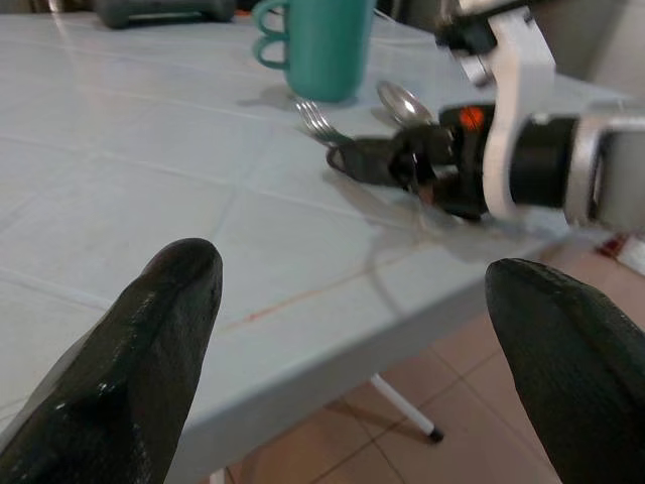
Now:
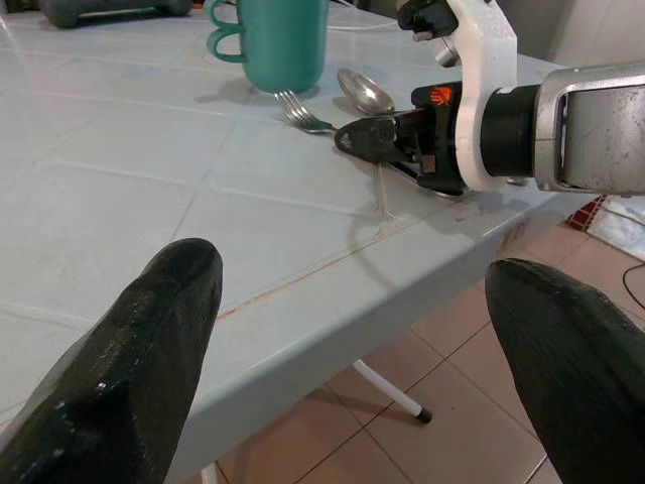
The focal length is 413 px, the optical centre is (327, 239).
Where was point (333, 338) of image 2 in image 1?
[364, 345]
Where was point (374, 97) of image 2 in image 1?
[412, 110]
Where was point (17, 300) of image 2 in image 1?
[64, 284]
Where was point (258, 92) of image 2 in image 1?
[298, 99]
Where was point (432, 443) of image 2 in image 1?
[443, 463]
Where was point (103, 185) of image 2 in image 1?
[146, 179]
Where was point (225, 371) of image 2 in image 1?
[258, 369]
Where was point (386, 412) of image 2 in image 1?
[398, 428]
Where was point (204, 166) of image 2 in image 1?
[243, 168]
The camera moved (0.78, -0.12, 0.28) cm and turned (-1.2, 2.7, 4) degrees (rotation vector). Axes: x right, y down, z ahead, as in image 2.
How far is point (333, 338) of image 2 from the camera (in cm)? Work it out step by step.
In image 1: (364, 345)
Lens distortion: small
Without the rotation = (364, 345) rotated by (1.2, -2.7, -4) degrees = (351, 333)
Disparity in x = 351 - 333 = 18 px
Pixels from centre = 351 - 327 = 24 px
Depth = (focal length * move right - pixels from centre * move ahead) / disparity = (413 * 0.78 - 24 * 0.28) / 18 = (322.14 - 6.72) / 18 = 315.42 / 18 = 17.5 cm
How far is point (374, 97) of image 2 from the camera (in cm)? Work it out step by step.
In image 1: (412, 110)
Lens distortion: small
Without the rotation = (412, 110) rotated by (1.2, -2.7, -4) degrees = (383, 97)
Disparity in x = 383 - 374 = 9 px, too small to triangulate
Depth by eye ~ 34.0 cm
